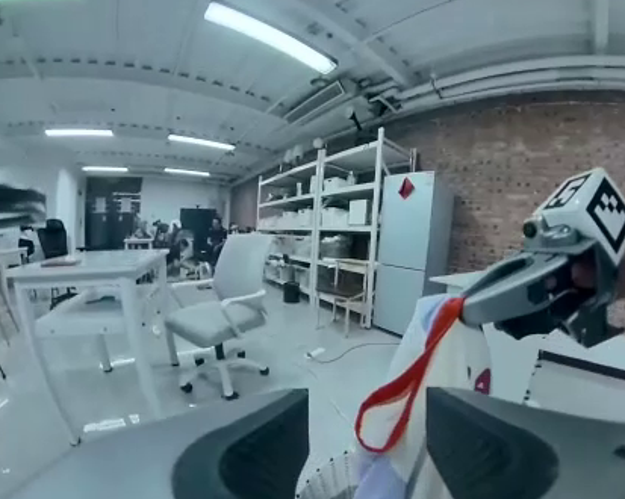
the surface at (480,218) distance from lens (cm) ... 186
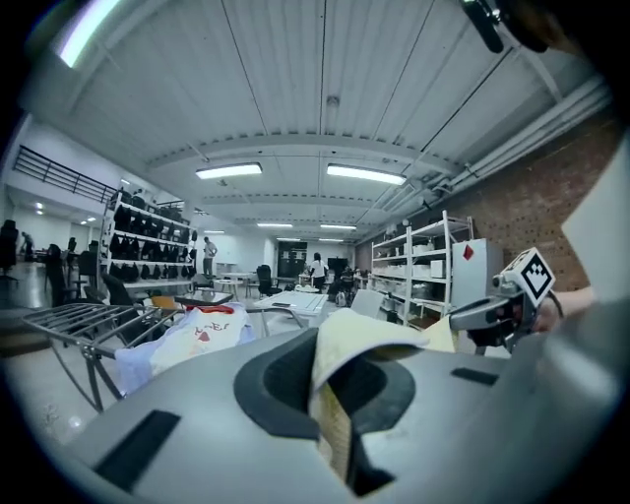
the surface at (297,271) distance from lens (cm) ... 562
